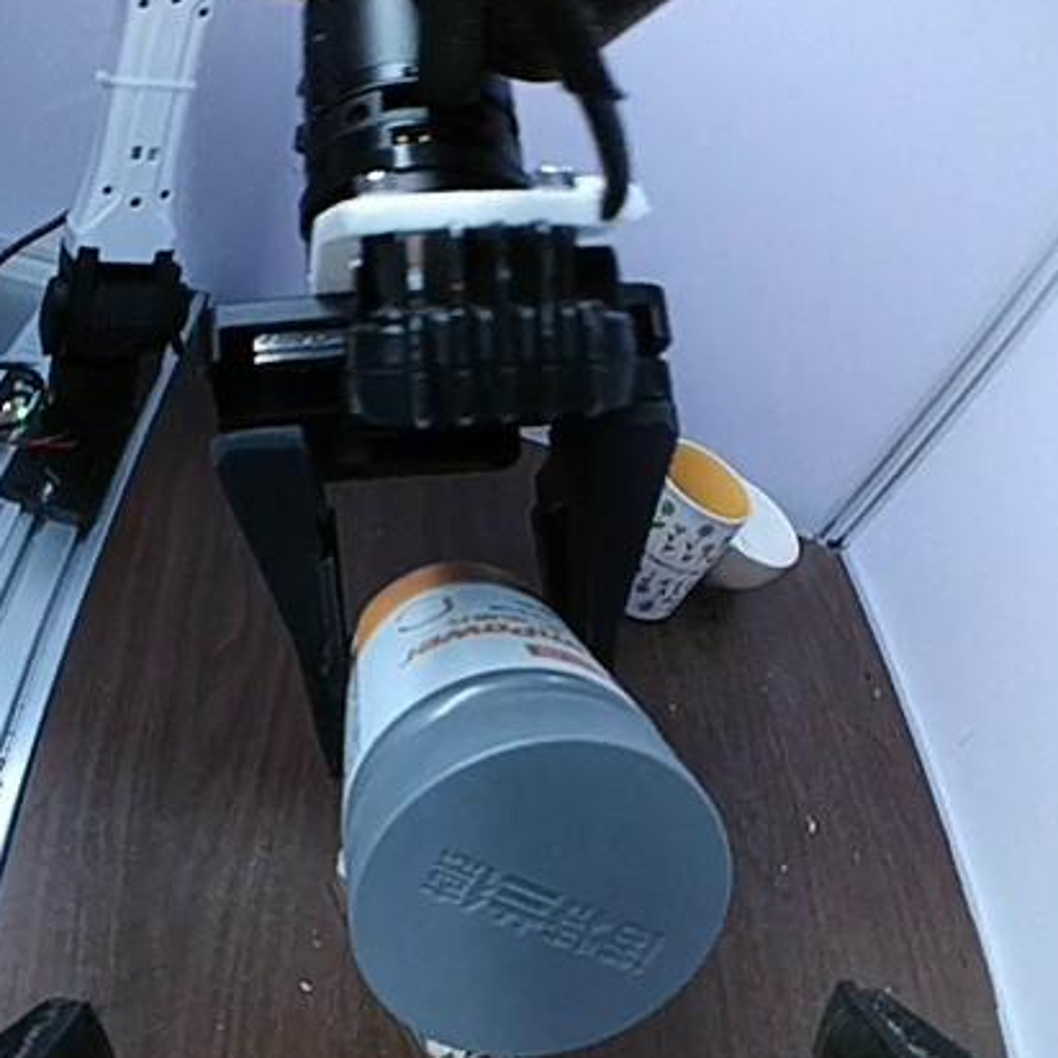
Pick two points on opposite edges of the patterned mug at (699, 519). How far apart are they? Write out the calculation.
Real span ≈ 12.5 cm
Edge pixels: (670, 616), (718, 461)
Apparent span = √((718 − 670)² + (616 − 461)²) = 162 px
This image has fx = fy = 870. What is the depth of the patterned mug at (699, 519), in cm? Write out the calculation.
Depth = focal length × real span / apparent span = 870 × 12.5 / 162 = 67.1 cm
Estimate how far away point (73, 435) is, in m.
0.544
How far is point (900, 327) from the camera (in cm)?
76.3
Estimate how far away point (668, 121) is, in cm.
62.4
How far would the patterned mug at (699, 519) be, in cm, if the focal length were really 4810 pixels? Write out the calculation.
Depth = focal length × real span / apparent span = 4810 × 12.5 / 162 = 371.1 cm
